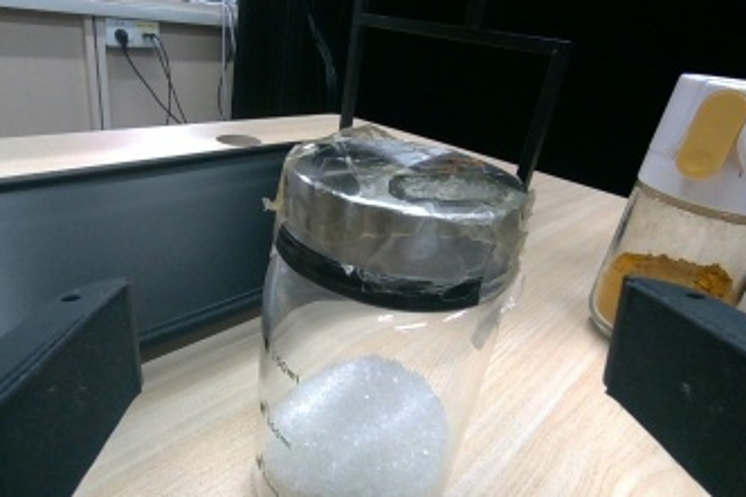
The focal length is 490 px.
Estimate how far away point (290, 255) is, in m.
0.110
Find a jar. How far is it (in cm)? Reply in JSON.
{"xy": [385, 324], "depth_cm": 10.4}
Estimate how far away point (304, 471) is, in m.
0.127
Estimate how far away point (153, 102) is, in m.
1.706
